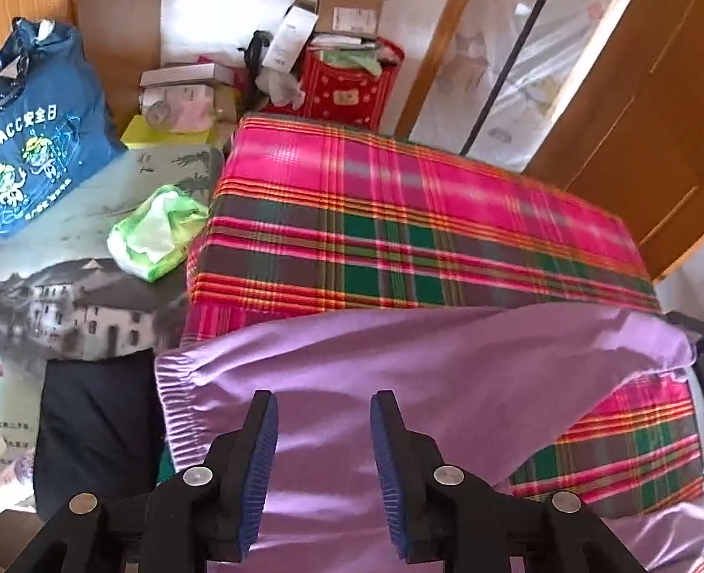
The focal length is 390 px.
Query: Which is the more distant of the blue bag at [21, 144] and the surface at [165, 162]?
Result: I think the surface at [165, 162].
Query: The surface at [165, 162] to the surface at [311, 71], how far?
Result: Estimated: 0.648 m.
Query: What distance separates the surface at [430, 357] from the camera?
Result: 0.360 m from the camera.
Query: Range to the surface at [311, 71]?
Result: The camera is 1.042 m from the surface at [311, 71].
Query: please estimate depth for the surface at [639, 207]
Result: Approximately 1.096 m.
Query: how far away is the surface at [436, 256] from the camera in this shot
Result: About 0.459 m from the camera.
